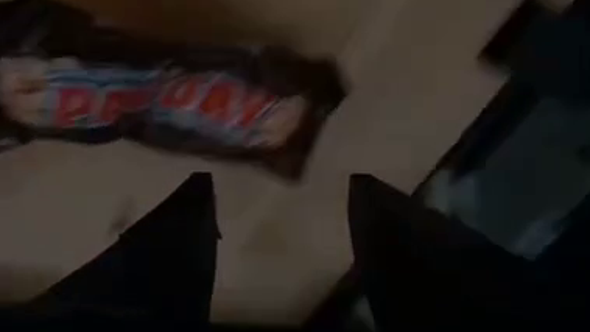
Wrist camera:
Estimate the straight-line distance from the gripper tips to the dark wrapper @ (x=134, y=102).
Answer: approx. 2 in
